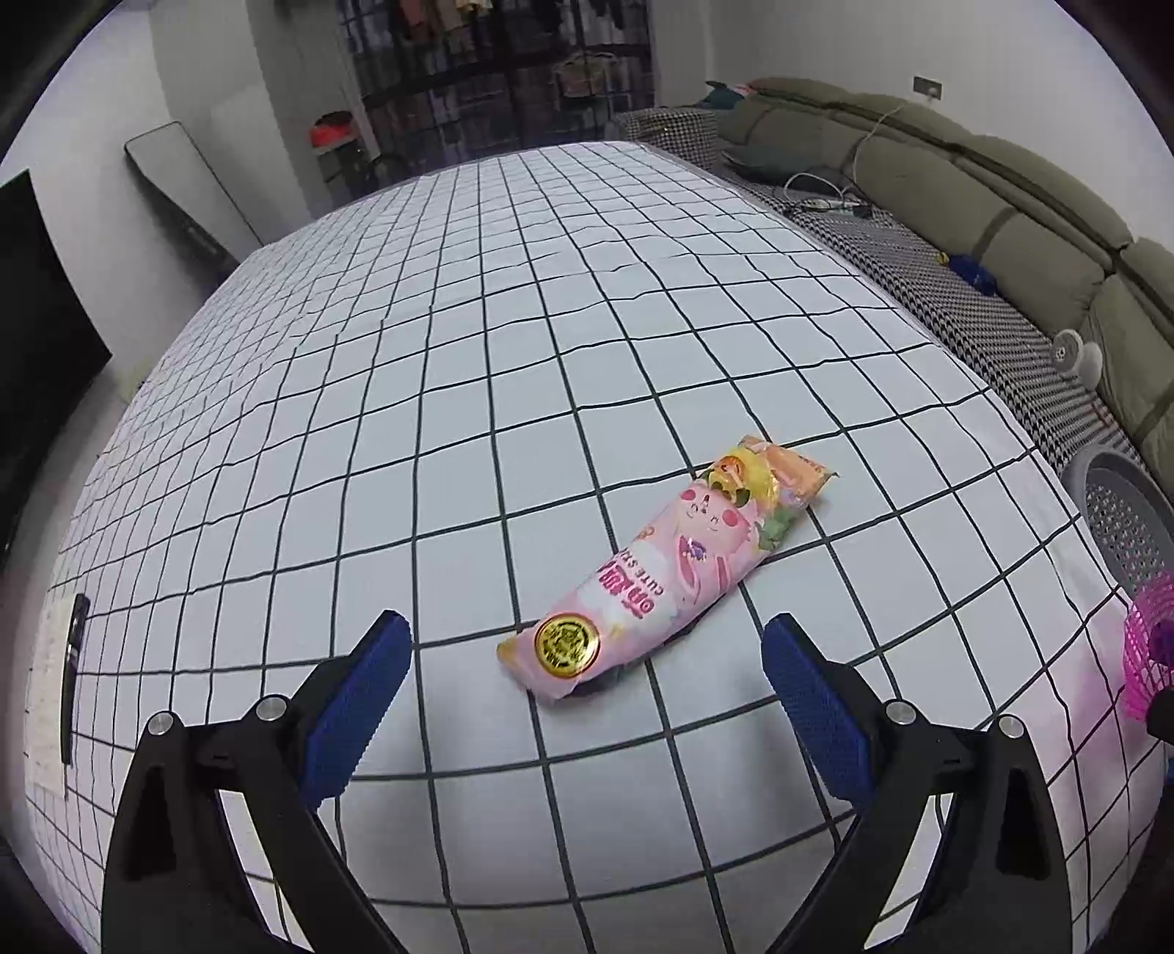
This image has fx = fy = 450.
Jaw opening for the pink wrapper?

3.3cm

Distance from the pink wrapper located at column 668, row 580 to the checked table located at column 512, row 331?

18.9cm

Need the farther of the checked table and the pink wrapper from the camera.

The checked table

